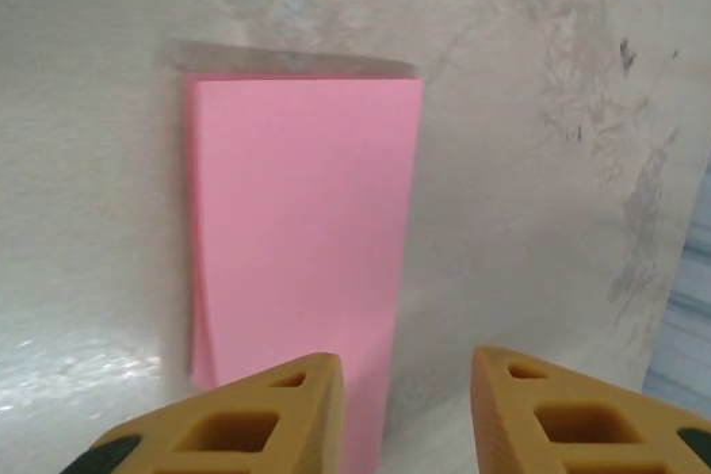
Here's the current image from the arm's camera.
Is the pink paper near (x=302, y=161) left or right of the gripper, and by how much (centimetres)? 3.4 left
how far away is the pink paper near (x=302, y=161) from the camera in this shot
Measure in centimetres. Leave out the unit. 18.0
